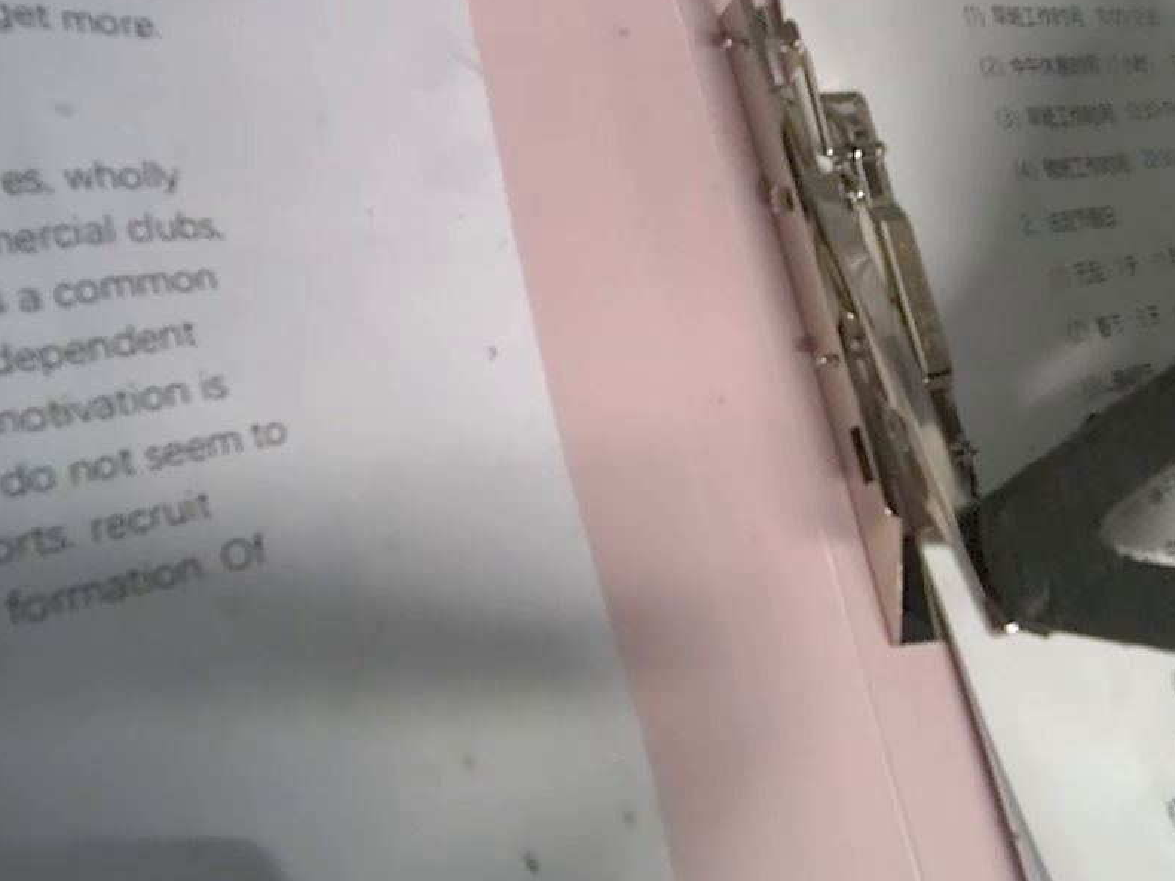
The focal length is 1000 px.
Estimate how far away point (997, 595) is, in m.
0.138
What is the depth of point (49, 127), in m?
0.102
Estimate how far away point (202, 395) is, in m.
0.103
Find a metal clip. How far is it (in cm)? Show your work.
Position in the image: (878, 348)
Edge pixels: (775, 12), (934, 540)
Apparent size = sqrt((934 - 775)**2 + (540 - 12)**2) = 551 px
Physical size ~ 7.9 cm
Depth = focal length * physical size / apparent size = 1000 * 7.9 / 551 = 14.3 cm
